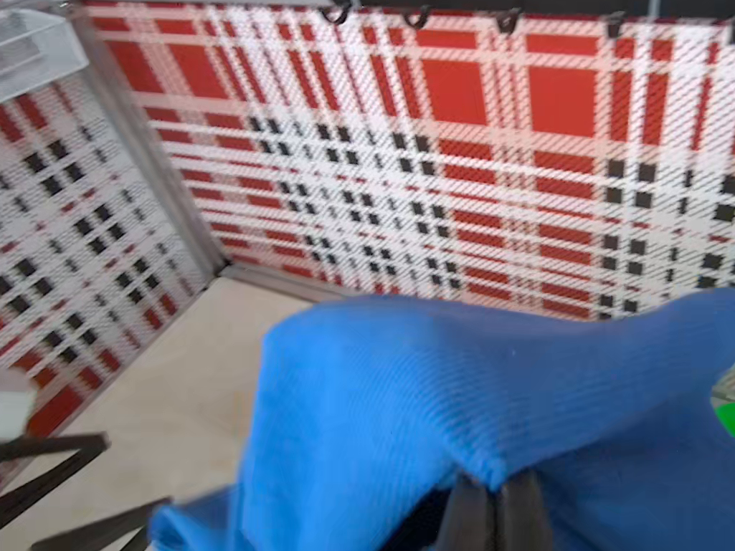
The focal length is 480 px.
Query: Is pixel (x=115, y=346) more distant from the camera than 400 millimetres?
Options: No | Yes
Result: Yes
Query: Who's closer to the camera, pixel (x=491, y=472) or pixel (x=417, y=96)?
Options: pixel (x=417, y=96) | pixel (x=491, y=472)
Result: pixel (x=491, y=472)
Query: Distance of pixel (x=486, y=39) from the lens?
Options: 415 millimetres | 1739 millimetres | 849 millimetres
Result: 415 millimetres
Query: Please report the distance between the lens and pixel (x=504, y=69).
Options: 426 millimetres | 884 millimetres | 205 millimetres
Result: 426 millimetres
